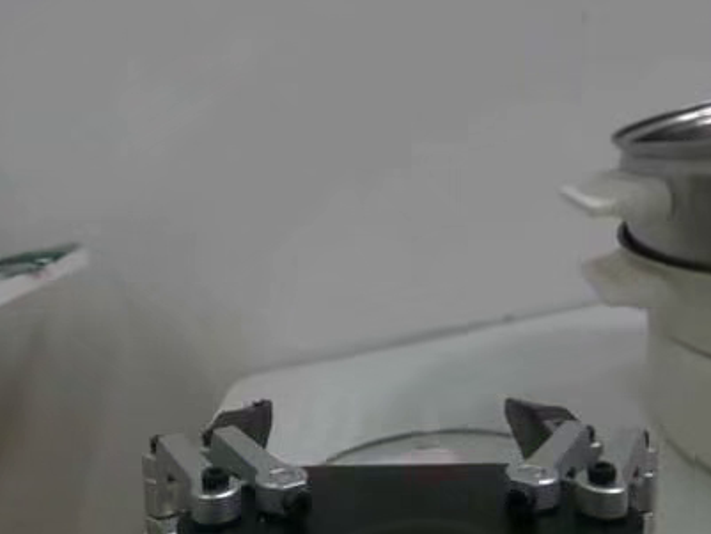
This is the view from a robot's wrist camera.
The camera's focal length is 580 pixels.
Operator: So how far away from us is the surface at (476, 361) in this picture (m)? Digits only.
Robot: 0.621
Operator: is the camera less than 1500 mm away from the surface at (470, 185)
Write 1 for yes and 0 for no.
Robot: 1
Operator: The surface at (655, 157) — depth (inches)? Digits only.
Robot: 13.4
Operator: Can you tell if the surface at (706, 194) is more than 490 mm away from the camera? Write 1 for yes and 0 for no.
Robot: 0
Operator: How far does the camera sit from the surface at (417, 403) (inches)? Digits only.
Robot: 22.2
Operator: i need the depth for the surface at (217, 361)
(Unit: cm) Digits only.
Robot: 74.2
